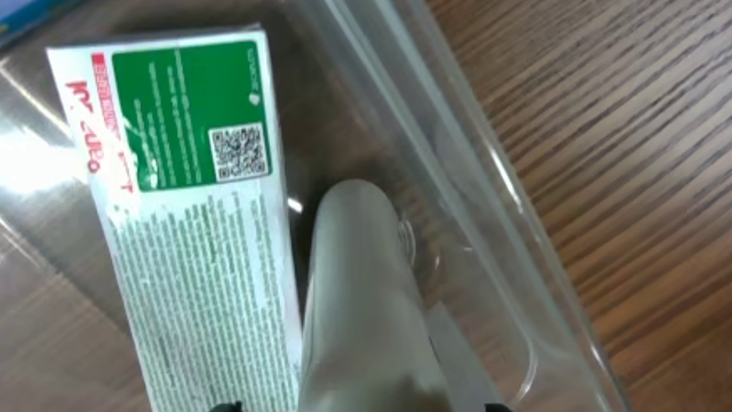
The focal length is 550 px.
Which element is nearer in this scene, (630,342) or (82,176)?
(82,176)

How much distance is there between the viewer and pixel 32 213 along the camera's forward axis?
0.170 m

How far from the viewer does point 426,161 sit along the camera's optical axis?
0.184 metres

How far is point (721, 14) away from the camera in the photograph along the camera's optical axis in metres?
0.182

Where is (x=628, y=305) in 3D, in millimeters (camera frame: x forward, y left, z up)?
(217, -107, -41)

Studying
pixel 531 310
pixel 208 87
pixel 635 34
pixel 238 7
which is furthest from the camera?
pixel 531 310

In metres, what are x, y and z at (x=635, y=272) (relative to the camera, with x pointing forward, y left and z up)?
(0.212, -0.106, -0.026)

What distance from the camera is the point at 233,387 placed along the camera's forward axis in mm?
162

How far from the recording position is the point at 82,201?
171mm

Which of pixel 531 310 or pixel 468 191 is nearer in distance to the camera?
pixel 468 191

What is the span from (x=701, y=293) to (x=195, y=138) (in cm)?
20.7

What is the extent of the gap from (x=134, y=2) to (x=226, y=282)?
0.082 m

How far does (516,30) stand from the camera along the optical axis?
174 millimetres

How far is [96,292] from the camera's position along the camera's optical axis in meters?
0.182

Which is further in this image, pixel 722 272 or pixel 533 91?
pixel 722 272

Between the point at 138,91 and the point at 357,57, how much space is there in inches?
2.65

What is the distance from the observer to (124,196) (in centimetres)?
13.7

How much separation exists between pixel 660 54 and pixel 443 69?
0.075m

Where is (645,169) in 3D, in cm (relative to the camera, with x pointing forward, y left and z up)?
(19.7, -10.2, 1.3)

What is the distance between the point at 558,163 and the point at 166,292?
135mm

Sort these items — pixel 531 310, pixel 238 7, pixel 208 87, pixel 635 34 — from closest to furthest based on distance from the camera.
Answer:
1. pixel 208 87
2. pixel 238 7
3. pixel 635 34
4. pixel 531 310

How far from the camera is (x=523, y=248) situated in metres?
0.201

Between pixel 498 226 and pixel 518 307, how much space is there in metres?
0.036
